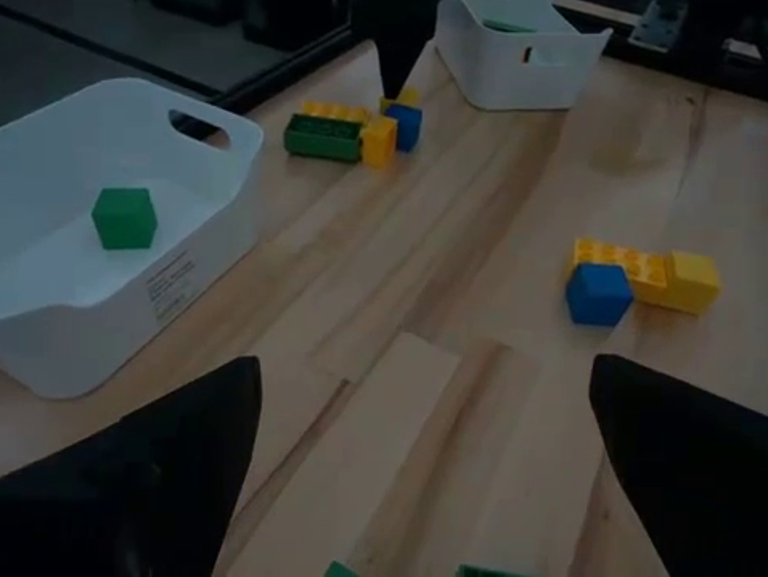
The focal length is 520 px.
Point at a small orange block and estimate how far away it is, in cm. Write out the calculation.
Position in the image: (378, 132)
Endpoints: (378, 116), (378, 166)
Span in the image = 166 - 116 = 50 px
Physical span ≈ 4.2 cm
Distance = focal length × physical span / span in the image = 520 × 4.2 / 50 = 43.7 cm
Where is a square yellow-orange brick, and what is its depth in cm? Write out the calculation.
Position in the image: (693, 277)
Endpoints: (686, 310), (697, 255)
Span in the image = √((697 - 686)² + (310 - 255)²) = 56 px
Physical span ≈ 3.9 cm
Distance = focal length × physical span / span in the image = 520 × 3.9 / 56 = 36.2 cm
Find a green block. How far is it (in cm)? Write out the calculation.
Position in the image: (121, 212)
Endpoints: (124, 188), (124, 248)
Span in the image = 248 - 188 = 60 px
Physical span ≈ 4.0 cm
Distance = focal length × physical span / span in the image = 520 × 4.0 / 60 = 34.7 cm
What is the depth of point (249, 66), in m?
2.378
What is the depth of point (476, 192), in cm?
44.0
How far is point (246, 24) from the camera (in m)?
2.557
